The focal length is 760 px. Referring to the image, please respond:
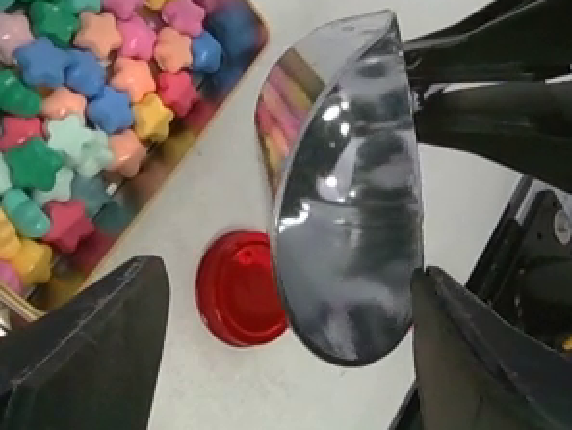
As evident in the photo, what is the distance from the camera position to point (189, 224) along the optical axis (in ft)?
1.338

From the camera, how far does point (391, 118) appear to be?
188mm

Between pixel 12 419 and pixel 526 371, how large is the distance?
58 mm

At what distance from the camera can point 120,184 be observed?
14.65 inches

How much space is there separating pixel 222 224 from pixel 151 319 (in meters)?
0.281

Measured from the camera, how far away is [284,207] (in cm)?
17.1

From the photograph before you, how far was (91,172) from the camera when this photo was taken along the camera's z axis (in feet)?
1.153

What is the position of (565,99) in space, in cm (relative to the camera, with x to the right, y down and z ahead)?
(7.5, -3.1, 20.0)

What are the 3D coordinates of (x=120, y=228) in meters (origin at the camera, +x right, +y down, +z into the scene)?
(-0.074, 0.006, 0.344)

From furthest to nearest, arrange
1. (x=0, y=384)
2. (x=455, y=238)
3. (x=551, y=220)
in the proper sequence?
(x=551, y=220) > (x=455, y=238) > (x=0, y=384)

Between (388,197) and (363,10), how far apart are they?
356 mm

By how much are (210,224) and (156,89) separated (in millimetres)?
79

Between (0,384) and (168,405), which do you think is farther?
(168,405)

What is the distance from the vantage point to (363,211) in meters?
0.184

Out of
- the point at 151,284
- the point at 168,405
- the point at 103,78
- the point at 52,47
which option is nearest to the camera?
the point at 151,284

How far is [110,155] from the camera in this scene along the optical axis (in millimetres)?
358

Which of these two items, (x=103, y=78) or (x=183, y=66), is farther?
(x=183, y=66)

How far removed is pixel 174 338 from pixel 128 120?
11.4cm

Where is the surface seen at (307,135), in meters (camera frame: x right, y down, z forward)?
(0.005, -0.018, 0.175)

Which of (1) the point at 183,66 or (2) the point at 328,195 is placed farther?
(1) the point at 183,66

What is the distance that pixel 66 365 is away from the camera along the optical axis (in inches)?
3.78

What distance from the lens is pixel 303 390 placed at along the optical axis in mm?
451

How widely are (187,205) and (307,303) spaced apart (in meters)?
0.242
